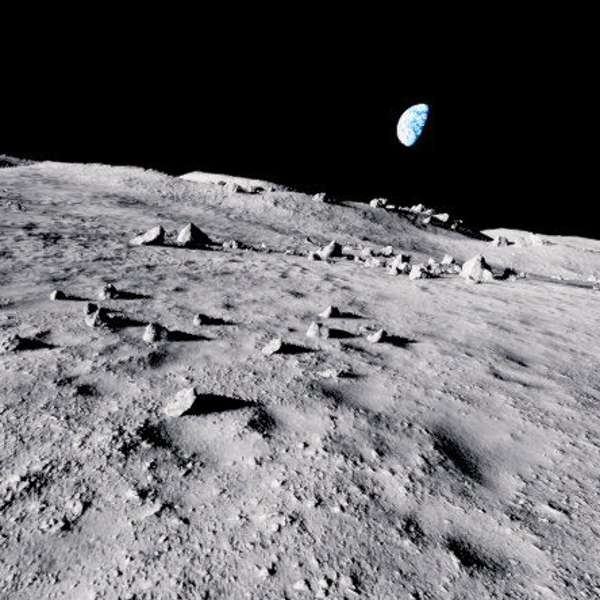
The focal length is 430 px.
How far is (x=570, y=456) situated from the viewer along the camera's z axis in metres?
4.14

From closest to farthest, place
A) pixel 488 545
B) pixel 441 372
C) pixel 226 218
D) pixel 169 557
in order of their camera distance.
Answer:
pixel 169 557
pixel 488 545
pixel 441 372
pixel 226 218

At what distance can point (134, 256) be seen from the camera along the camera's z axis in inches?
750

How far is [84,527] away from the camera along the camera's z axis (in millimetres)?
2749

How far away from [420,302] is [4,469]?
36.4 feet

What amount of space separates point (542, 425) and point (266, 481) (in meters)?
3.44

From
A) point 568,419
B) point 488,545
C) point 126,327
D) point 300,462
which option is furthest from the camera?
point 126,327

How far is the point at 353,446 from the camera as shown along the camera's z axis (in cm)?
400

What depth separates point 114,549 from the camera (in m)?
2.58

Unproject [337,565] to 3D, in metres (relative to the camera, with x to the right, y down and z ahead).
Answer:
(0.23, 1.65, 2.54)

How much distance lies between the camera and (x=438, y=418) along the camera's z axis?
4.78m

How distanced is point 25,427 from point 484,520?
3.98 m

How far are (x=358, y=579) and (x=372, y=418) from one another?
2279mm

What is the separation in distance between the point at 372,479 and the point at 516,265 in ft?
259

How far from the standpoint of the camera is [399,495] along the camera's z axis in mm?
3293

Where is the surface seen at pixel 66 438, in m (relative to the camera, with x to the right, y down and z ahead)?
(-2.02, 1.22, 3.82)

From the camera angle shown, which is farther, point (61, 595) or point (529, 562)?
point (529, 562)

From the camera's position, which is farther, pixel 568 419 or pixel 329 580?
pixel 568 419

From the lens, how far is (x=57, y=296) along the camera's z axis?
361 inches

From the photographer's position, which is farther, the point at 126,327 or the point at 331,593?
the point at 126,327

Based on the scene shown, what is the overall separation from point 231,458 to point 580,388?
5.40m

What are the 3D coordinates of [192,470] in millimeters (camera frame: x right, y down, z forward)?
(-862, 1394, 3452)

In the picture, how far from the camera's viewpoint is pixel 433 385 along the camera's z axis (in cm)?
580
